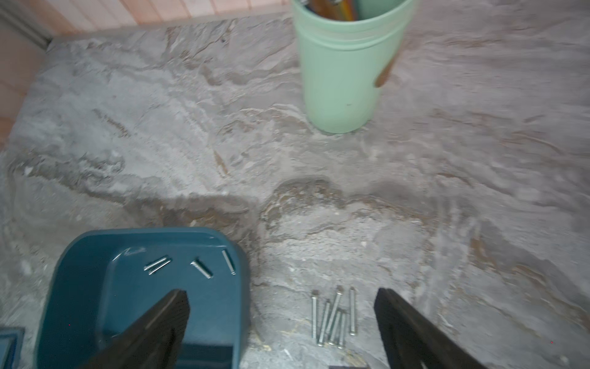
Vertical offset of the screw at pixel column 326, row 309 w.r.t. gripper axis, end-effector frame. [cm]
down: 14.9
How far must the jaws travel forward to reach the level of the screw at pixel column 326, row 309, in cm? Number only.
9.5
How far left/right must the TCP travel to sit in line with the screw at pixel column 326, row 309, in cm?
right: 5.0
